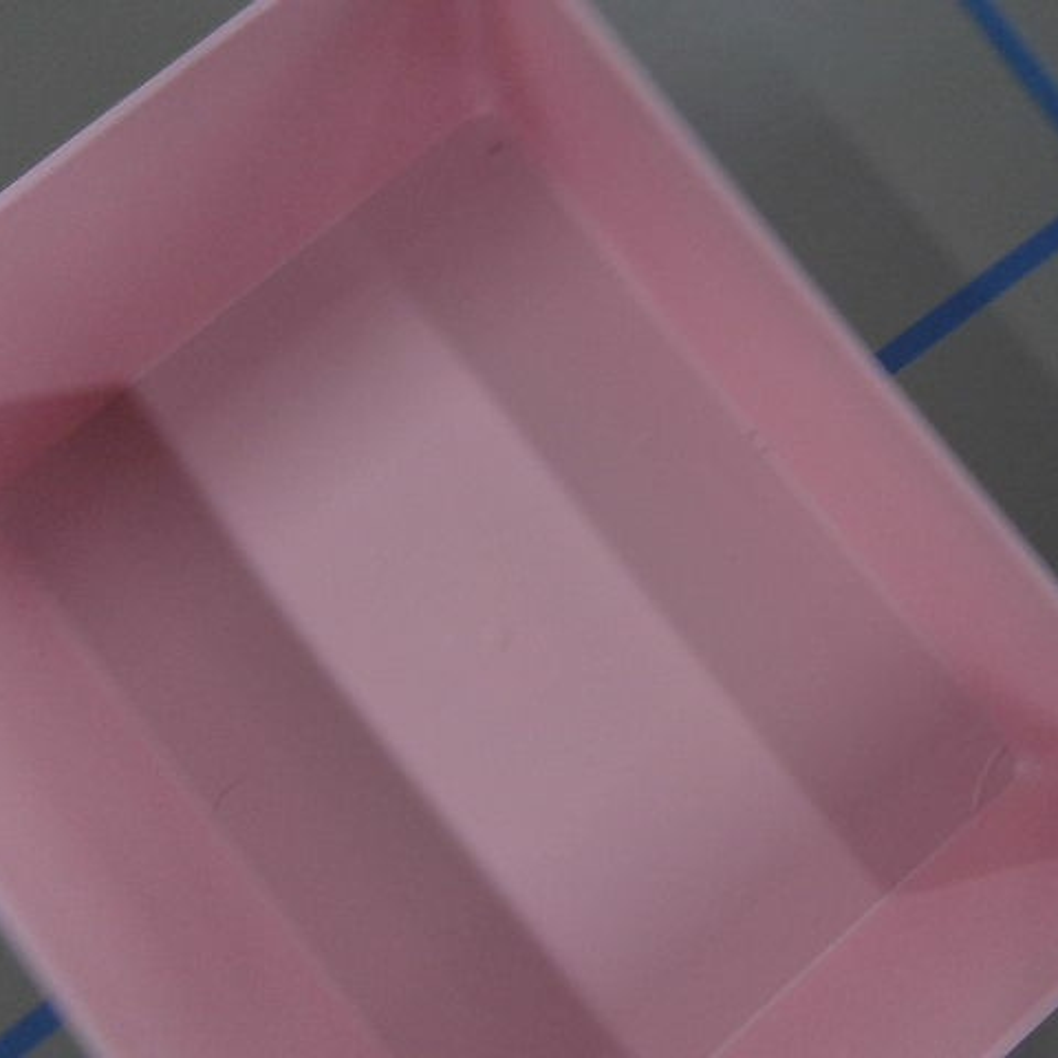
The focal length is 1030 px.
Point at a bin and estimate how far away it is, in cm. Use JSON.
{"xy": [574, 664], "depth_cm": 34.6}
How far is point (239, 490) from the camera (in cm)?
35.2
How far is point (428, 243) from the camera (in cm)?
36.2
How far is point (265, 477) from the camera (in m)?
0.353
